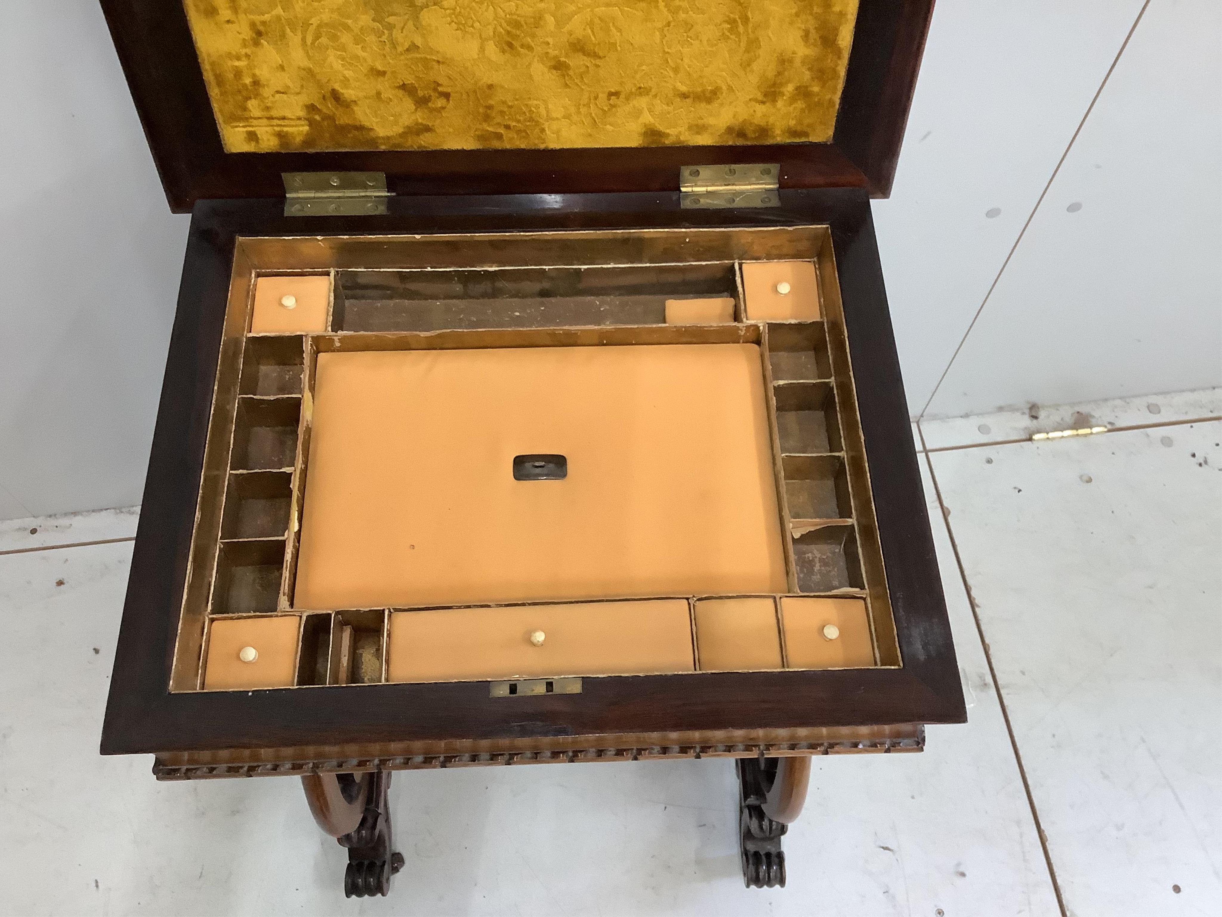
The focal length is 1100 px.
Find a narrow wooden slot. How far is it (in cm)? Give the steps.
Position in the image: (519, 296)
Opposite edges: (333, 307), (736, 289)
Apparent size = sqrt((736 - 333)^2 + (307 - 289)^2) = 403 px
Actual size ≈ 25.1 cm
Distance = focal length * actual size / apparent size = 1100 * 25.1 / 403 = 68.5 cm
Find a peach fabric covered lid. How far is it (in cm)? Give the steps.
Position in the image: (538, 535)
Opposite edges: (307, 487), (769, 468)
Apparent size = sqrt((769 - 307)^2 + (487 - 468)^2) = 462 px
Actual size ≈ 26.7 cm
Distance = focal length * actual size / apparent size = 1100 * 26.7 / 462 = 63.6 cm
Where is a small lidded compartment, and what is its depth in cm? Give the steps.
Position in the image: (541, 641)
Opposite edges: (390, 648), (691, 633)
Apparent size = sqrt((691 - 390)^2 + (648 - 633)^2) = 301 px
Actual size ≈ 15.8 cm
Distance = focal length * actual size / apparent size = 1100 * 15.8 / 301 = 57.7 cm
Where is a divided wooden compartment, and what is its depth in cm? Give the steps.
Position in the image: (524, 315)
Opposite edges: (211, 443), (852, 399)
Apparent size = sqrt((852 - 211)^2 + (443 - 399)^2) = 643 px
Actual size ≈ 37.8 cm
Distance = focal length * actual size / apparent size = 1100 * 37.8 / 643 = 64.7 cm
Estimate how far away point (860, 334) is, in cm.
61.1
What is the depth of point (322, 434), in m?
0.642
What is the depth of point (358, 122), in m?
0.615
